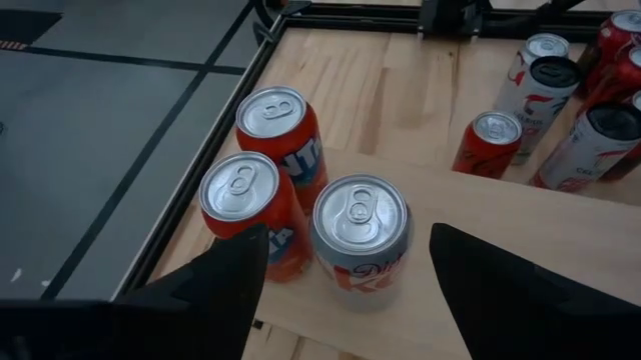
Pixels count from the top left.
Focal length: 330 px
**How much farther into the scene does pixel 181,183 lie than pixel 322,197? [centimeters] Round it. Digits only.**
34

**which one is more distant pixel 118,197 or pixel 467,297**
pixel 118,197

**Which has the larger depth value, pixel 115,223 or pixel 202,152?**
pixel 115,223

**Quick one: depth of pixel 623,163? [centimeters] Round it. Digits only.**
42

